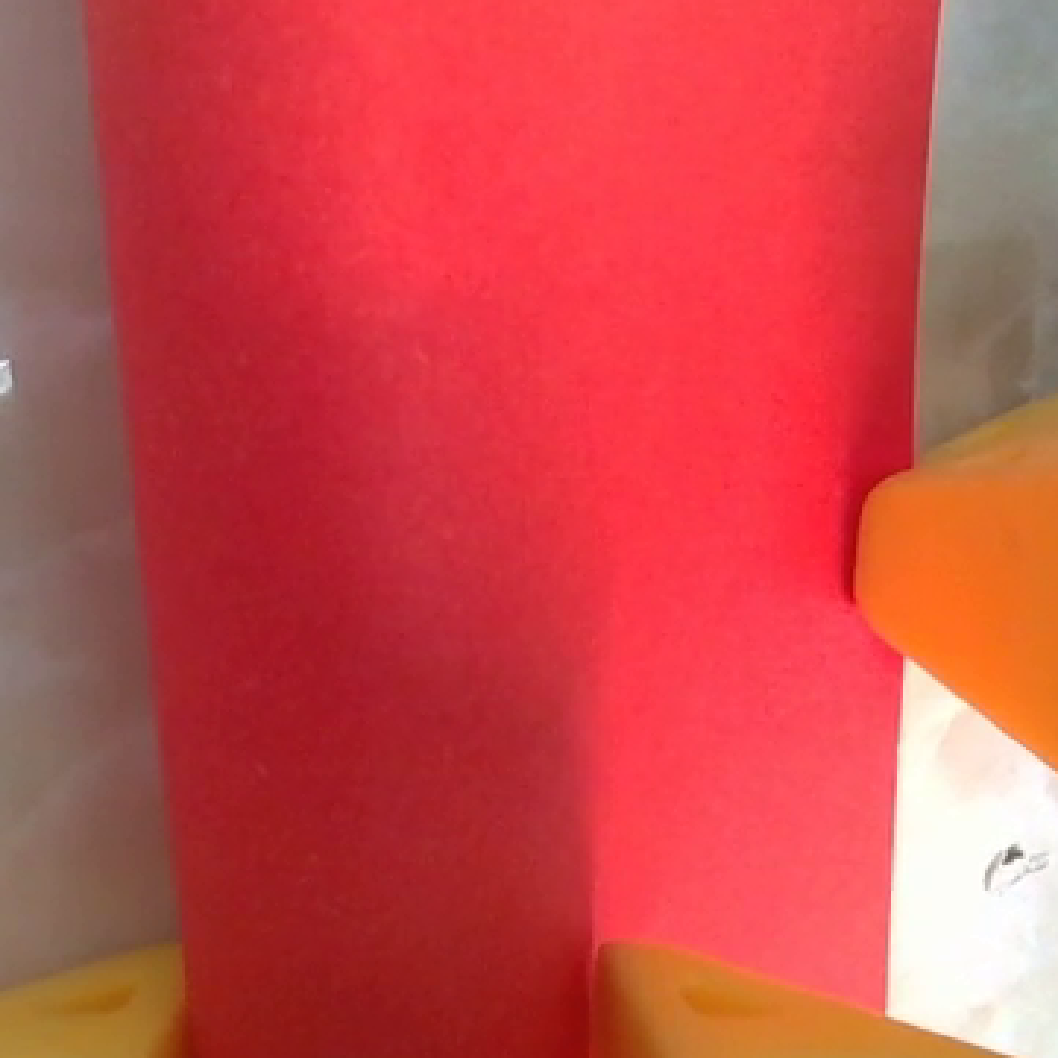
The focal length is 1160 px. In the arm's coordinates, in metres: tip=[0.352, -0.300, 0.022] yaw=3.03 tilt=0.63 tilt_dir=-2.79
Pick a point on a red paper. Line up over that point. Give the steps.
Red paper: pixel (517, 168)
Where the gripper would land: (407, 993)
Gap right in the picture: about 0.008 m
Gap up in the picture: about 0.064 m
Picture right, in the arm's axes = (cos(yaw), sin(yaw)) = (cos(3.03), sin(3.03)) = (-0.994, 0.111)
Picture up, in the arm's axes = (-sin(yaw), cos(yaw)) = (-0.111, -0.994)
Move = gap right * picture right + gap up * picture up = 0.008 * (-0.994, 0.111) + 0.064 * (-0.111, -0.994) = (-0.015, -0.063) m
New position = tip + move = (0.352, -0.300) + (-0.015, -0.063) = (0.337, -0.363) m
Length of the move = sqrt((-0.015)^2 + (-0.063)^2) = 0.065 m
Lined up to begin with (within 0.02 m)? 0.065 >= 0.02, so no
